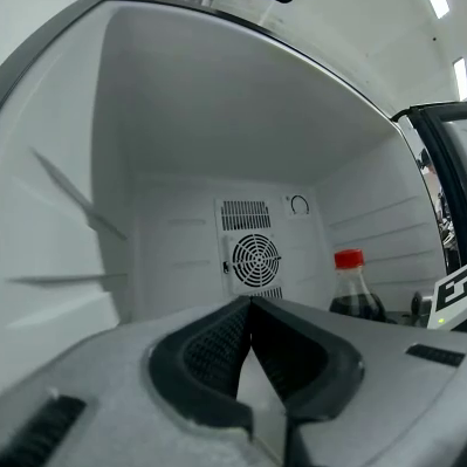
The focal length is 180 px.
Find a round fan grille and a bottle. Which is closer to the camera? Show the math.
Round fan grille: at (254, 254), depth ≈ 25.8 cm
Bottle: at (354, 300), depth ≈ 14.2 cm
Comparison: 14.2 < 25.8
Closer to the camera: bottle
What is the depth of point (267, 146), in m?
0.217
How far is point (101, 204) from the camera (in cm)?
10.0
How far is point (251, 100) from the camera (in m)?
0.145
